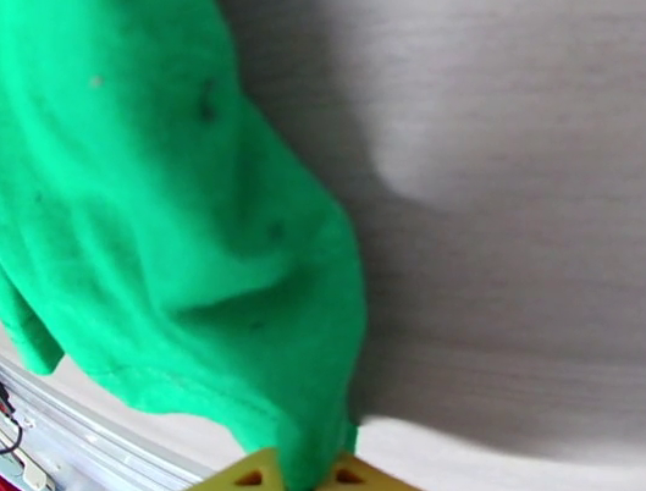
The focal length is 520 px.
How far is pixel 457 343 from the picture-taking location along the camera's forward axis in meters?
0.08

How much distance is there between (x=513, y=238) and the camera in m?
0.06

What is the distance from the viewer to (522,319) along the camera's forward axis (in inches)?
2.73

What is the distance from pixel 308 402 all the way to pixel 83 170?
0.183ft

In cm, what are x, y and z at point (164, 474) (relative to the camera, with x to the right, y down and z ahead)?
(-7.6, 11.3, 22.4)

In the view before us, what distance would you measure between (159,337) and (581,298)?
8.4 centimetres

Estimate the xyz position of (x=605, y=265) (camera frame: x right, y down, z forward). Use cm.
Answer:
(3.6, 0.3, 5.8)

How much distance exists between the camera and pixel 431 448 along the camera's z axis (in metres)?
0.10

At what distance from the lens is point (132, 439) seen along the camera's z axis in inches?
8.35

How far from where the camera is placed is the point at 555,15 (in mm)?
44

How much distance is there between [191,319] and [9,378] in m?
0.33

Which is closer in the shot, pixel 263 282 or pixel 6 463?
pixel 263 282

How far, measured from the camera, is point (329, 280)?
7.5 centimetres

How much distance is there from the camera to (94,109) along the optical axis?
6.5 cm

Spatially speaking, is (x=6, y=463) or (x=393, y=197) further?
(x=6, y=463)

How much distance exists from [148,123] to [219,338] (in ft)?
0.11

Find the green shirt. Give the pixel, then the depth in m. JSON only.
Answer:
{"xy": [92, 143], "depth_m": 0.073}

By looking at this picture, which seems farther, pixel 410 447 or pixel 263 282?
pixel 410 447
